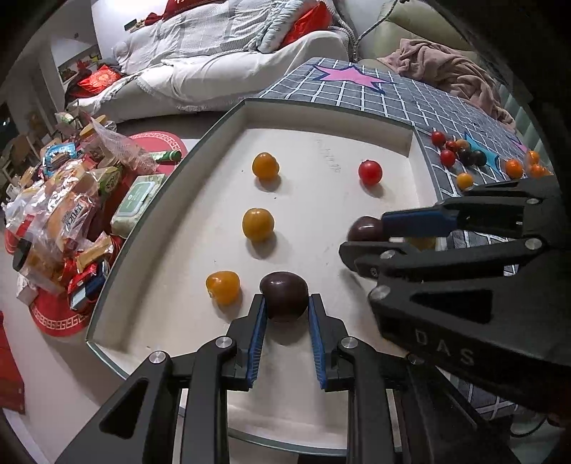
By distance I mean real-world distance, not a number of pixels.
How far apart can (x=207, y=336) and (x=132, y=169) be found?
0.57 m

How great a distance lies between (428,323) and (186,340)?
0.13 m

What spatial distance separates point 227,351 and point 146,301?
9.8 centimetres

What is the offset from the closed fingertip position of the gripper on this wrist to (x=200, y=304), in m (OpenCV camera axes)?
(-0.056, 0.004, 0.000)

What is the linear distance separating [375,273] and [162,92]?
5.100 feet

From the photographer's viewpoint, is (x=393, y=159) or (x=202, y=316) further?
(x=393, y=159)

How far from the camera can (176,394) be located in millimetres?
61

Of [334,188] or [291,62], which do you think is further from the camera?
[291,62]

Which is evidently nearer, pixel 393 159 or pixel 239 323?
pixel 239 323

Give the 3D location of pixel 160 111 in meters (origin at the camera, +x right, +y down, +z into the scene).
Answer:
(-0.887, -0.921, 1.133)

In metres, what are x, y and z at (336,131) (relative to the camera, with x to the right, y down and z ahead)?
(0.057, -0.133, 0.230)

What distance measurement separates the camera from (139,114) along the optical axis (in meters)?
1.18

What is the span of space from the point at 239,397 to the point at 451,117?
1.841ft

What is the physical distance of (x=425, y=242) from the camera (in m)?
0.14

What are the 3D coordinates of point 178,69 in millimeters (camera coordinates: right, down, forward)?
(-667, -1065, 902)

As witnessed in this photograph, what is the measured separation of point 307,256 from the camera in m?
0.15

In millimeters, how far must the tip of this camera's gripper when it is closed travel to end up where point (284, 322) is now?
13

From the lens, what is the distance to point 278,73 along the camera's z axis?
2.614 ft

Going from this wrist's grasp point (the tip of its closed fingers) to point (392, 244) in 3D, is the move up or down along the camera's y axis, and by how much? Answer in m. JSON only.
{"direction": "up", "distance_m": 0.035}

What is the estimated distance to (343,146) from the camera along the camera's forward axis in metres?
0.22

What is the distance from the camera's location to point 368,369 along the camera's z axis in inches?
2.44

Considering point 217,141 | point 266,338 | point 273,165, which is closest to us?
point 266,338

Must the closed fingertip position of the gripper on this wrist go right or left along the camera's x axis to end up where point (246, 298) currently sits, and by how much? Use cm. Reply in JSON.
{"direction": "left", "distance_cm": 2.6}

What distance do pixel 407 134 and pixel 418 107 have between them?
0.695 feet

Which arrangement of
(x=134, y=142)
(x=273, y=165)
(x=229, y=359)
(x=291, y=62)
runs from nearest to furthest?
1. (x=229, y=359)
2. (x=273, y=165)
3. (x=134, y=142)
4. (x=291, y=62)

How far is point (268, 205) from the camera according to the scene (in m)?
0.17

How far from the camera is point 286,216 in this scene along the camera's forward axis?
166 millimetres
